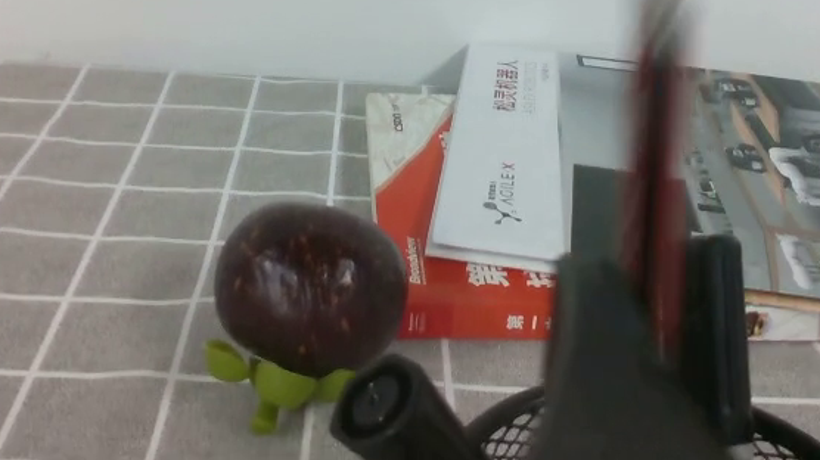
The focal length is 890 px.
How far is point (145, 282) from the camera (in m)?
0.375
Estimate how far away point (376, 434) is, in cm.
14.2
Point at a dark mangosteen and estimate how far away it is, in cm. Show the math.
Location: (310, 285)
Endpoints: (221, 378), (375, 225)
Apparent size = sqrt((375 - 221)^2 + (378 - 225)^2) = 217 px
True size: about 7.5 cm
Distance = focal length * true size / apparent size = 890 * 7.5 / 217 = 30.8 cm
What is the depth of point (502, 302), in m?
0.346
